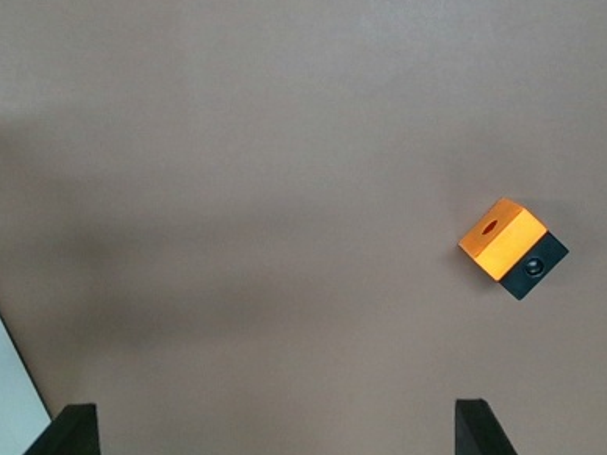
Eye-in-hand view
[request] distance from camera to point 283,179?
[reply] 65.8 centimetres.
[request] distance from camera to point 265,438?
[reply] 72.4 centimetres.
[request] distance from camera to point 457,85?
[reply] 62.9 centimetres.
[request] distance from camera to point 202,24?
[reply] 62.5 centimetres.
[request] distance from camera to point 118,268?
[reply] 68.5 centimetres.
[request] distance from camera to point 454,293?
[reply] 67.8 centimetres.
